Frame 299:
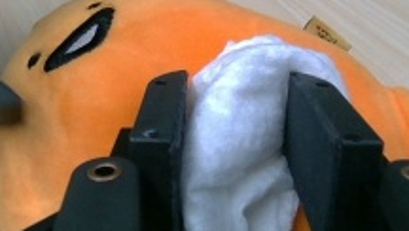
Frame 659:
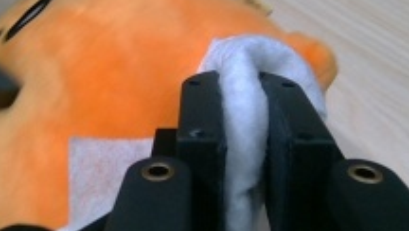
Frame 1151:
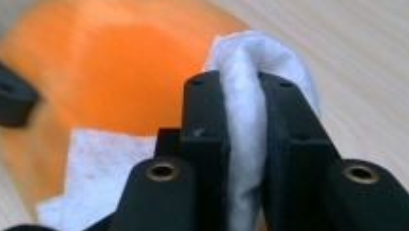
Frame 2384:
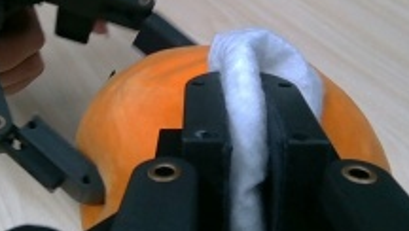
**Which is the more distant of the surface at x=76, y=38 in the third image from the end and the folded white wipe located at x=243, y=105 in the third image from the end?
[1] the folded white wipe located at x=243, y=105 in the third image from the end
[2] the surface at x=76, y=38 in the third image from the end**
2

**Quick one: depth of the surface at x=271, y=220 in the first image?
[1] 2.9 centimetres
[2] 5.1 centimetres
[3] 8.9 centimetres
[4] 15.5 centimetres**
3

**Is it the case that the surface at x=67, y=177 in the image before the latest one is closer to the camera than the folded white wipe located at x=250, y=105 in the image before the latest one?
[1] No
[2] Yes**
1

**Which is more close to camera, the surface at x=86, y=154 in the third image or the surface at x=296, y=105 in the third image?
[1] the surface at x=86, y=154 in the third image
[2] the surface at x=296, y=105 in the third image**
2

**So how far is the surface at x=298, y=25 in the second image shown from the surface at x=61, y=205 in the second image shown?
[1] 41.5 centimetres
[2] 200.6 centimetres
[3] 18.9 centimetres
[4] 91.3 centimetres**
3

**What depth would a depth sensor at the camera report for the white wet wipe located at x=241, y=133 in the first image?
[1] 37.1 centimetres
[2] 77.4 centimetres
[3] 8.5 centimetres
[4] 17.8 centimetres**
3

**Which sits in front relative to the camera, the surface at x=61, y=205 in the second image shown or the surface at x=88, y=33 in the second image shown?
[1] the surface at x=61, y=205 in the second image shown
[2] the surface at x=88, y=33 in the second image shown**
1

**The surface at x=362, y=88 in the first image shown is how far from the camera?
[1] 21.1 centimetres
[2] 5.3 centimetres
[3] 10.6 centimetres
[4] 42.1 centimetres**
3

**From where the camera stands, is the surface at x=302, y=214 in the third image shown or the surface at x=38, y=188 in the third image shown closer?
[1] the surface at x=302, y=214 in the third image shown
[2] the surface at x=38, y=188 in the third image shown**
1

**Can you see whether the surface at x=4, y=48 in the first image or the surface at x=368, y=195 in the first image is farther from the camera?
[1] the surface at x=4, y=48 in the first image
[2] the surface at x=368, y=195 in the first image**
1

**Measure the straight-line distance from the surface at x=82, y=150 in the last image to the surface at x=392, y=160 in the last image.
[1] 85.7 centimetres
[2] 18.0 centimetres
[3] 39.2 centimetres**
2

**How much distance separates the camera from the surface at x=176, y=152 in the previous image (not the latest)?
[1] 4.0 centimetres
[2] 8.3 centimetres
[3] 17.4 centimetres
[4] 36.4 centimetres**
2

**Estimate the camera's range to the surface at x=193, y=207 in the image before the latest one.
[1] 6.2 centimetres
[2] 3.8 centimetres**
1

